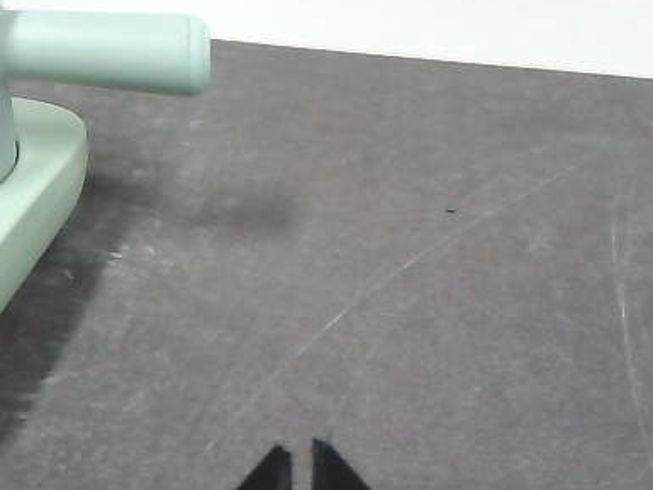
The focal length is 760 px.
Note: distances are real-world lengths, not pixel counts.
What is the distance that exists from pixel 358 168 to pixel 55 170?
214mm

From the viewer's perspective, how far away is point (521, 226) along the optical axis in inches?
17.62

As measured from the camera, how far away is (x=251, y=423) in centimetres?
29.0

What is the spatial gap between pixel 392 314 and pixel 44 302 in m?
0.160

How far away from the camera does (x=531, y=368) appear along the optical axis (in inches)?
13.18

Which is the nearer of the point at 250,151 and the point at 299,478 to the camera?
the point at 299,478

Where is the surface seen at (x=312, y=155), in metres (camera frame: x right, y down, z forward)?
(-0.009, -0.059, 0.509)

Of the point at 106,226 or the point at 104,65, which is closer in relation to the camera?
the point at 104,65

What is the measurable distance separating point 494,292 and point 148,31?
0.671 ft

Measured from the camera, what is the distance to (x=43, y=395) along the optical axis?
29.1 centimetres

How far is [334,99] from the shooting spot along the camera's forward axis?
0.601 metres

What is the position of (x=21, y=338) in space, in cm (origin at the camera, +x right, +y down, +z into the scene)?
(-12.9, 4.0, 31.9)

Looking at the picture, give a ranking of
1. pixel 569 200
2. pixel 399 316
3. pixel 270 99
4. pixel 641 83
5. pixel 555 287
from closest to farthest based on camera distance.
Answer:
1. pixel 399 316
2. pixel 555 287
3. pixel 569 200
4. pixel 270 99
5. pixel 641 83

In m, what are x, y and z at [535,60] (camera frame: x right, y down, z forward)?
(0.187, -0.166, 0.709)

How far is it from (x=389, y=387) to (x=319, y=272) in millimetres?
89

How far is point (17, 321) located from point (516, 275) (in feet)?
0.801

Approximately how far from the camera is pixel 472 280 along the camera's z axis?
15.46 inches

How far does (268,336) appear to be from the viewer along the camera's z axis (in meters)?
0.337

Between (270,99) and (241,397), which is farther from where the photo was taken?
(270,99)

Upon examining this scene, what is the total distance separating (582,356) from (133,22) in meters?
0.239

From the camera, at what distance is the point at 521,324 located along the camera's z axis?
36.4 cm

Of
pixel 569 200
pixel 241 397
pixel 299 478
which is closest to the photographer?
pixel 299 478

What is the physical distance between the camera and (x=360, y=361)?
32.8 centimetres
